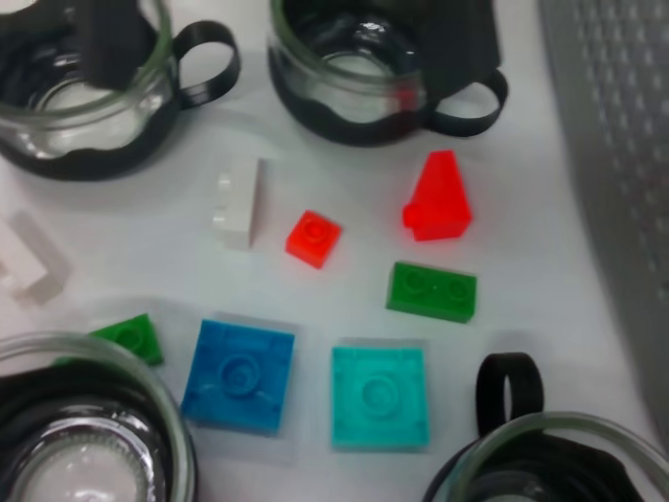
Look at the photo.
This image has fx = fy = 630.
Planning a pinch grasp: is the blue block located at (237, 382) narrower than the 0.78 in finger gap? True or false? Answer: false
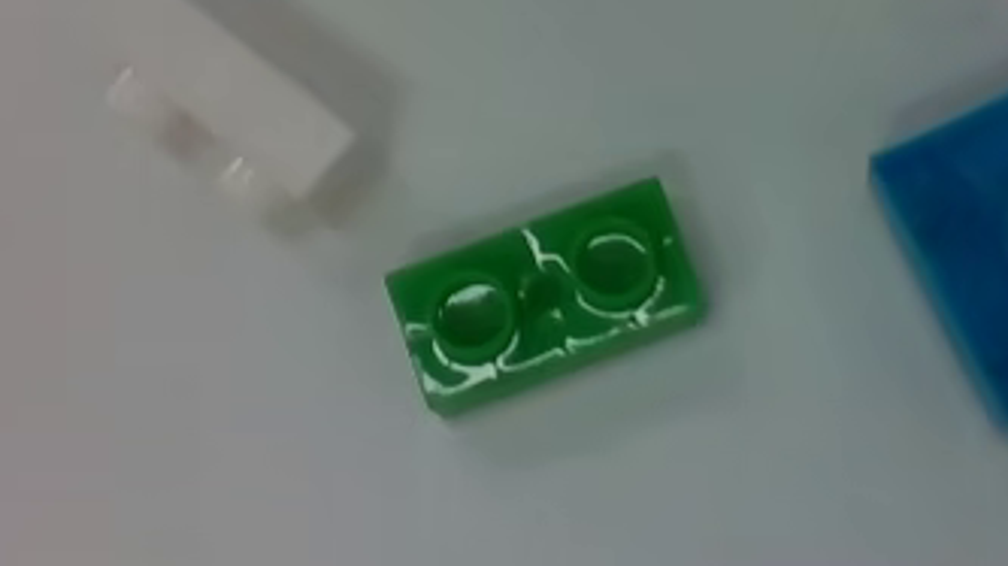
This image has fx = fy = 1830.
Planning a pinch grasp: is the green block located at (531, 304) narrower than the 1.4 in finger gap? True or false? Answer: true
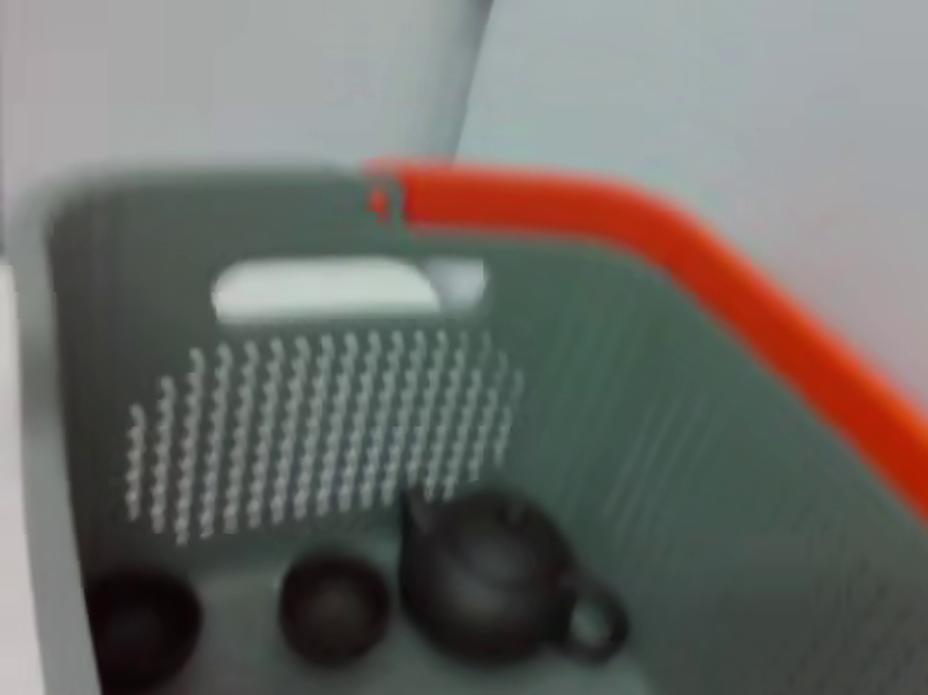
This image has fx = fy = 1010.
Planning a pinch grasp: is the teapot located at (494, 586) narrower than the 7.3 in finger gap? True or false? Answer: true
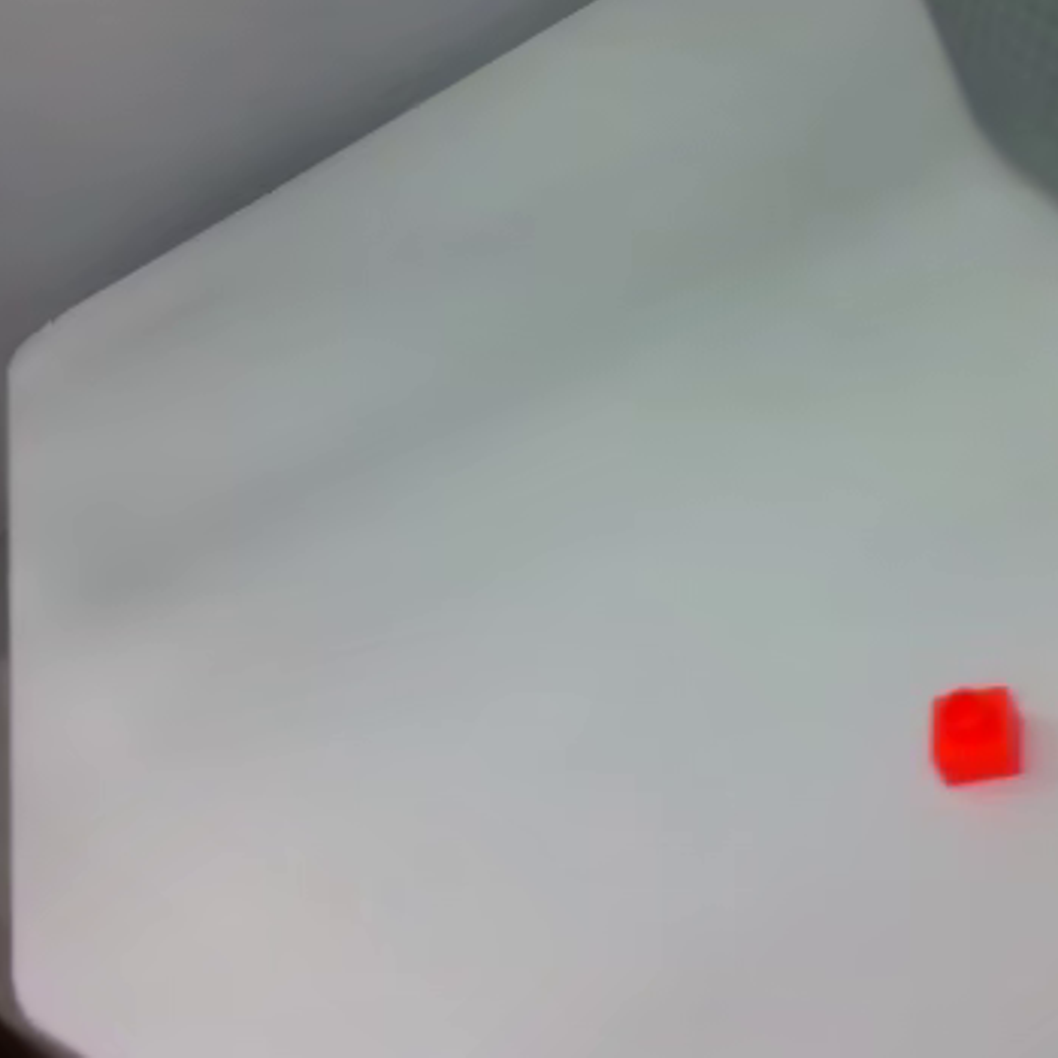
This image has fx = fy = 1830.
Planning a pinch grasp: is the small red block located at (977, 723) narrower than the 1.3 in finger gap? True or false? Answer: true
